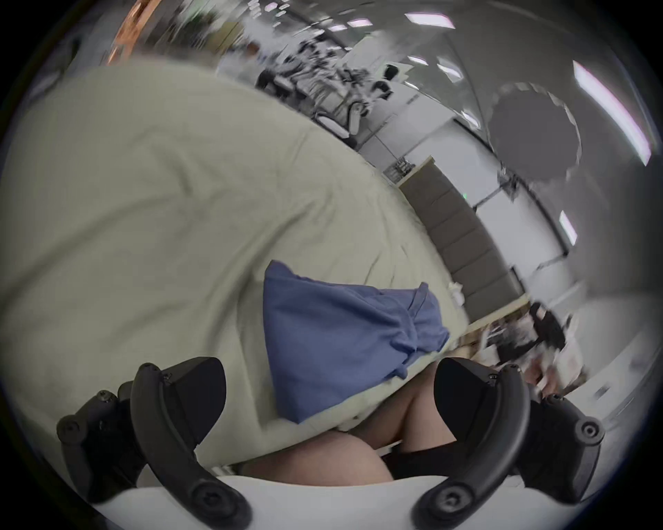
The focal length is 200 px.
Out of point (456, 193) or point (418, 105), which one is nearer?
point (456, 193)

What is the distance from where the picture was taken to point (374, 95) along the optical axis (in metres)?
1.818

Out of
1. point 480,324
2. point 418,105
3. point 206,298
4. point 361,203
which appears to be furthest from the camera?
point 418,105

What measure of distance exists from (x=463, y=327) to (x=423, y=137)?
2773 millimetres

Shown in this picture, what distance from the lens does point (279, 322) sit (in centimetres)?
16.4

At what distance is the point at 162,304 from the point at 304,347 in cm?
12.4

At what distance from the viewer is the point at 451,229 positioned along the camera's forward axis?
1.065 m

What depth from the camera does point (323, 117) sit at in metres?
2.132

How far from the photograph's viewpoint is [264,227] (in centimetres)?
22.2

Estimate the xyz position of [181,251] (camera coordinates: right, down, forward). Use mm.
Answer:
(-130, -13, 136)

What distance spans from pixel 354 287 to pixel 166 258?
0.225 m

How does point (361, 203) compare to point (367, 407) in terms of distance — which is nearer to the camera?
point (367, 407)

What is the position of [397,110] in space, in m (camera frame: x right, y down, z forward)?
(1.192, -2.828, 2.694)

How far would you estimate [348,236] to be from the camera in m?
0.360

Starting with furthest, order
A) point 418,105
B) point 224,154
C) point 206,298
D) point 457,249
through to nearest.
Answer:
point 418,105
point 457,249
point 224,154
point 206,298

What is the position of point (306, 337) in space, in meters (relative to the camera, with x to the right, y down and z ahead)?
(-0.023, 0.065, 0.170)

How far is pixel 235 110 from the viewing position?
339 mm

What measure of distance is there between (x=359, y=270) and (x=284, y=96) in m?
3.916

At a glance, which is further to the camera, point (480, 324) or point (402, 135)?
point (402, 135)

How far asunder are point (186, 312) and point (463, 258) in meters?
1.245

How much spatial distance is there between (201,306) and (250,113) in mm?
512

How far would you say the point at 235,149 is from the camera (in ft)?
0.862

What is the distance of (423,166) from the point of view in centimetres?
126.0
